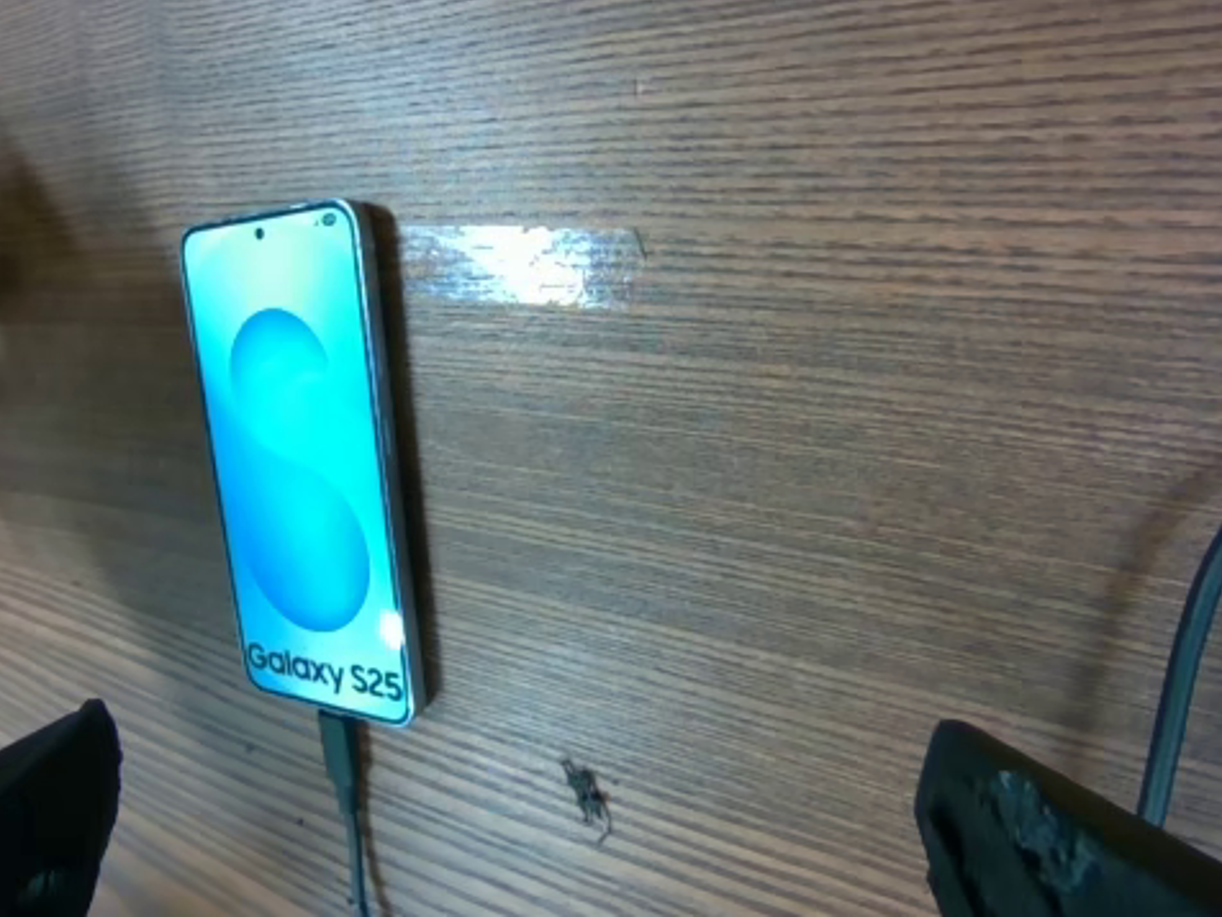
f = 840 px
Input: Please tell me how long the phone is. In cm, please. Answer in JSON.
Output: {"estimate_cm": 14}
